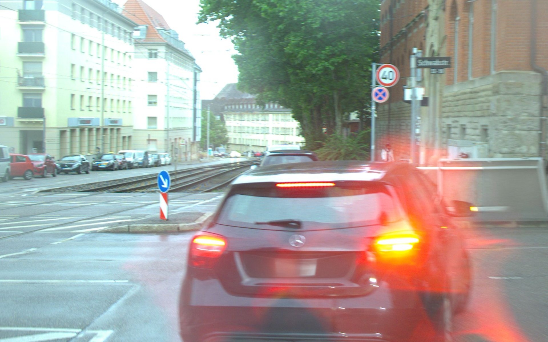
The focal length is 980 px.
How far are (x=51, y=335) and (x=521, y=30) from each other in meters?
19.4

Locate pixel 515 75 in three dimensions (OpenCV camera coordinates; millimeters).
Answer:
(6243, -2343, 25076)

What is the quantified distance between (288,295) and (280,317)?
0.14 meters

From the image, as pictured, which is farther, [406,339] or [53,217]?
[53,217]

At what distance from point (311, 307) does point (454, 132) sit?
1186 inches

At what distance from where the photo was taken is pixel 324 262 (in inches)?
225

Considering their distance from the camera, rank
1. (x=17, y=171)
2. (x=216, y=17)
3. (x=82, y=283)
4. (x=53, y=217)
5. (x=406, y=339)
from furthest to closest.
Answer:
(x=216, y=17), (x=17, y=171), (x=53, y=217), (x=82, y=283), (x=406, y=339)

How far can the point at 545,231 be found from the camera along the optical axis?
55.4 feet

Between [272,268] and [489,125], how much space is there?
2339 centimetres

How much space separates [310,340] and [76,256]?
344 inches

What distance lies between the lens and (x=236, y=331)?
19.3ft

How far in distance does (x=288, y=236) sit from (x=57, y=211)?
716 inches

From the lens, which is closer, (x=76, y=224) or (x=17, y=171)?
(x=76, y=224)

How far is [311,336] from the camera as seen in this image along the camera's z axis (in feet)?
18.9

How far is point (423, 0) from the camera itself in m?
54.6

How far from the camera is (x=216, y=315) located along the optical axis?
599 cm

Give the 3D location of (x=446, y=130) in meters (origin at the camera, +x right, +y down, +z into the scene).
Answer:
(6.99, -1.49, 39.09)

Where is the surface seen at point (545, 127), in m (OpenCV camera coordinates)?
(6.98, -1.01, 25.02)

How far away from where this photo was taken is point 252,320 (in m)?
5.87

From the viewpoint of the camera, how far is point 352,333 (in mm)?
5682

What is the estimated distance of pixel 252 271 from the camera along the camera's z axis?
19.4 ft

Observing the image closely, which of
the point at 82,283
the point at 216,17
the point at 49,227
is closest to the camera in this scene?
the point at 82,283

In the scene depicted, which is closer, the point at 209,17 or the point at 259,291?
the point at 259,291
